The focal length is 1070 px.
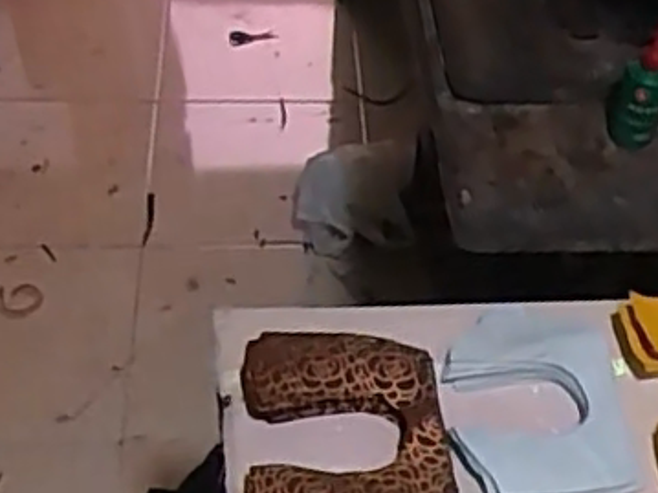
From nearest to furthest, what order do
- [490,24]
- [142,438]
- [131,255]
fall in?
1. [490,24]
2. [142,438]
3. [131,255]

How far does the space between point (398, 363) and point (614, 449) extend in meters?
0.157

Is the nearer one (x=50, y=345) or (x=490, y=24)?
(x=490, y=24)

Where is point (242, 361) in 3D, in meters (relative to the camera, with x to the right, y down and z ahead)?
(-0.061, 0.082, 0.762)

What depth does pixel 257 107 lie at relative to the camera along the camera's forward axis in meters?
2.222

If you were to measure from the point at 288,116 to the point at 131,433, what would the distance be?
0.830 m

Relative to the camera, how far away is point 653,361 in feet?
2.459

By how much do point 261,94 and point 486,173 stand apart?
1433 millimetres

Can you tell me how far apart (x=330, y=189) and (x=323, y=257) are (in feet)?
0.403

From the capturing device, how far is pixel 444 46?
0.999 meters

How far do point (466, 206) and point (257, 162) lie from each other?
1304 mm

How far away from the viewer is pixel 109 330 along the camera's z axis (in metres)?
1.794

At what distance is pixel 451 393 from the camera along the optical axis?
29.46 inches

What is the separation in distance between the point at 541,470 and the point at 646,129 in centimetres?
37.5

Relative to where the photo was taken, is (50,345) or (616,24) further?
(50,345)

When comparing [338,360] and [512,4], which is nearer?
[338,360]

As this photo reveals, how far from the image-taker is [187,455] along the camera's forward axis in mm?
1619

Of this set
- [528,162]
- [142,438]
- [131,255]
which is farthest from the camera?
[131,255]

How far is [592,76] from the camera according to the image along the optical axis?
1.017 m

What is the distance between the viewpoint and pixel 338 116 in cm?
221.6

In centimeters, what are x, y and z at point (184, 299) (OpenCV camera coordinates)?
(-24.7, 9.1, 183.9)

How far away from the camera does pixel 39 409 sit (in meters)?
1.646

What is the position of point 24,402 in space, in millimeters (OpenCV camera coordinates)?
(-466, 239, 1656)
